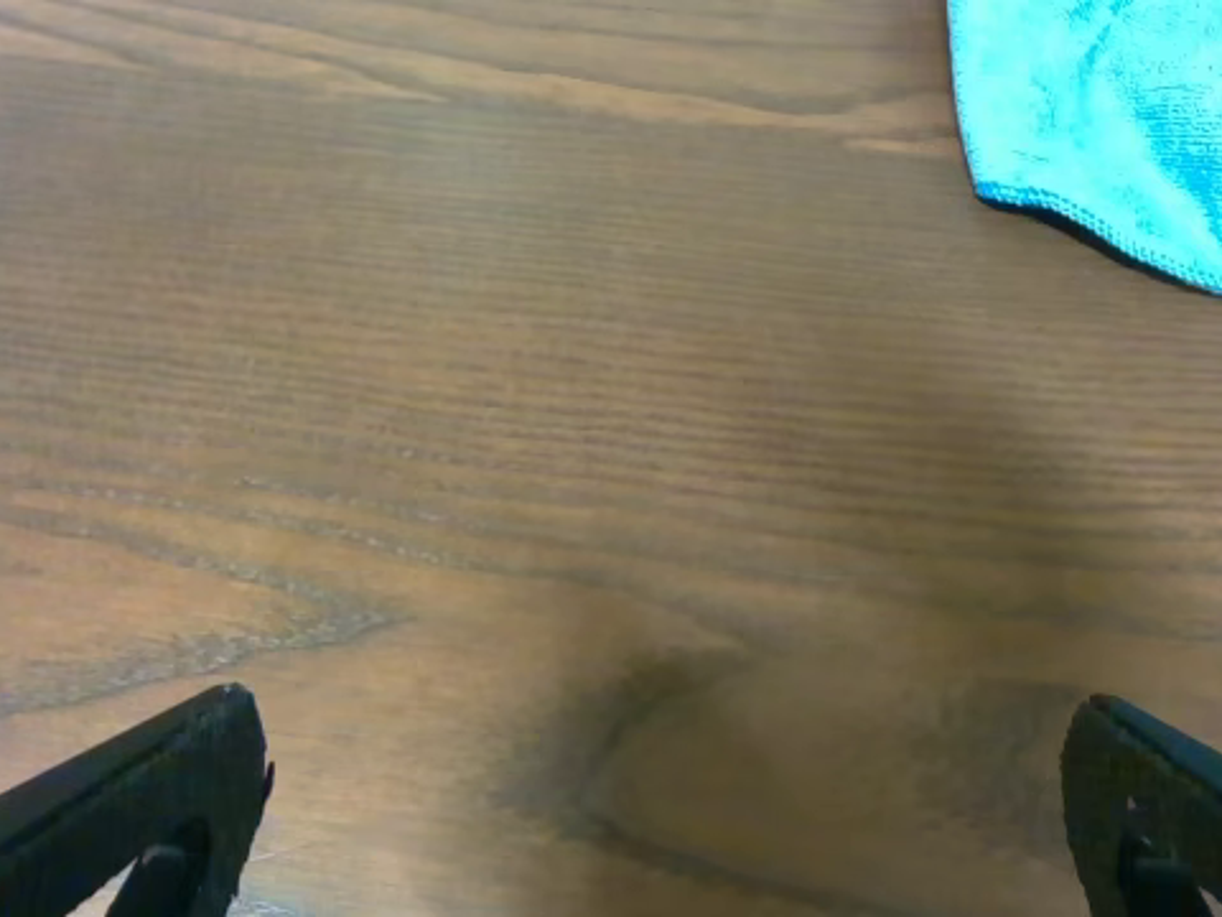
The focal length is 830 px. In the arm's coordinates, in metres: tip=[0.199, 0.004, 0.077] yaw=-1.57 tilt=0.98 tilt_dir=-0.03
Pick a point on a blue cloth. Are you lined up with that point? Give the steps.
Blue cloth: at (1129, 136)
Going straight down, the gripper lands at: (632, 849)
Gap right in the image: about 0.161 m
Gap up in the image: about 0.218 m
Image right, in the arm's axes = (cos(yaw), sin(yaw)) = (cos(-1.57), sin(-1.57)) = (0.001, -1.000)
Image up, in the arm's axes = (-sin(yaw), cos(yaw)) = (1.000, 0.001)
Move = gap right * image right + gap up * image up = 0.161 * (0.001, -1.000) + 0.218 * (1.000, 0.001) = (0.218, -0.161) m
Target = tip + move = (0.199, 0.004) + (0.218, -0.161) = (0.417, -0.157) m
Distance to move = sqrt(0.218^2 + (-0.161)^2) = 0.271 m
Lined up (within 0.02 m)? 0.271 >= 0.02, so no
